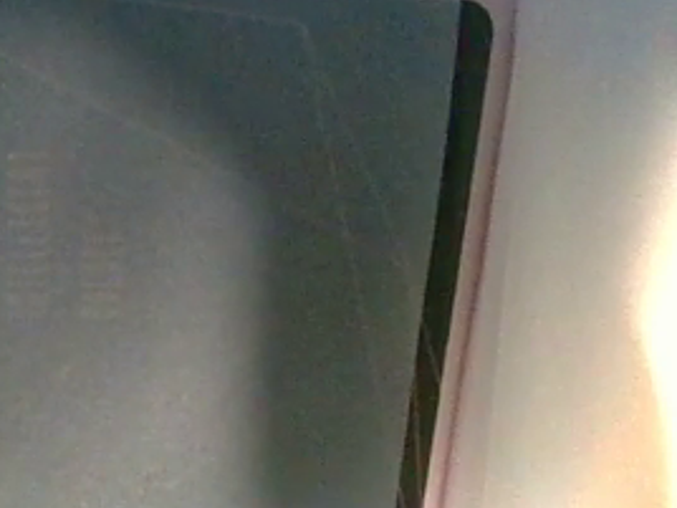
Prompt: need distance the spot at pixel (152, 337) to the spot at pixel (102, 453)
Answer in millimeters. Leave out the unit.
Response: 12

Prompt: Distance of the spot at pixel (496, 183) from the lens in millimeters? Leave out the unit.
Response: 91

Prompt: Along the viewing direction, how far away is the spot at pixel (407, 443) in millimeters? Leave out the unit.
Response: 98

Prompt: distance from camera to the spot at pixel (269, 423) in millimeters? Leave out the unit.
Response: 91

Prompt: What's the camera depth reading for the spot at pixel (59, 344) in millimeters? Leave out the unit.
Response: 81

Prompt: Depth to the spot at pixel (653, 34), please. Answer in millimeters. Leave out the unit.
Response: 93

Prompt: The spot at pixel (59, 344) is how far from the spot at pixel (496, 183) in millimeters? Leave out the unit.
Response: 41

